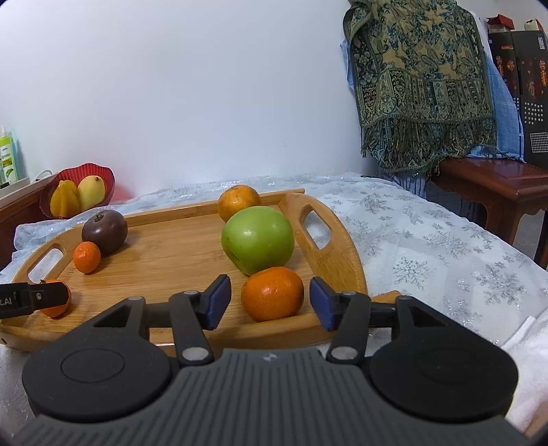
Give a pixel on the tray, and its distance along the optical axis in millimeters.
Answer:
(171, 240), 294 millimeters

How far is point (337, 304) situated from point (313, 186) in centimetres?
41.8

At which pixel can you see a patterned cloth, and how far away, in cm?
[421, 79], 56.2 cm

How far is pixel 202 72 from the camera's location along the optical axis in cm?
58.2

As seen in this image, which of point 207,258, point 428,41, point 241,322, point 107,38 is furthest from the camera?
point 428,41

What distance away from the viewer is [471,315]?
149mm

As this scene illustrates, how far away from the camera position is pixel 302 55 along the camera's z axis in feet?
1.975

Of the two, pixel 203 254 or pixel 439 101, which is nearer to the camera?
pixel 203 254

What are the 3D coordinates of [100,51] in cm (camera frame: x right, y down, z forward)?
(-49.7, -48.4, 49.1)

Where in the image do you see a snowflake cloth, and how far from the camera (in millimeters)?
(427, 247), 244 millimeters

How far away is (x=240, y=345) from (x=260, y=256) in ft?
0.229

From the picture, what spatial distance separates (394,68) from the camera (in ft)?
1.702

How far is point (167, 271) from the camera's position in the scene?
233 mm

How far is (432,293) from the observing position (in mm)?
179

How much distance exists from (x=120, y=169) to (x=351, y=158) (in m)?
0.686

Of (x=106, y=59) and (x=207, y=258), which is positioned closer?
(x=207, y=258)

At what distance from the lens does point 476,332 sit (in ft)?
0.438

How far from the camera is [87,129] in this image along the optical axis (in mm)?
571

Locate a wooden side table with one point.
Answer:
(493, 181)

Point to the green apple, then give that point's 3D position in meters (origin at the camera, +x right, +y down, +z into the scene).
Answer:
(257, 239), at (-0.010, 0.015, 0.187)

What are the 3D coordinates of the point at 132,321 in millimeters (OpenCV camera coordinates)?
(-44, 33, 68)

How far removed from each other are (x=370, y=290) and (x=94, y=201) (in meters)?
0.560
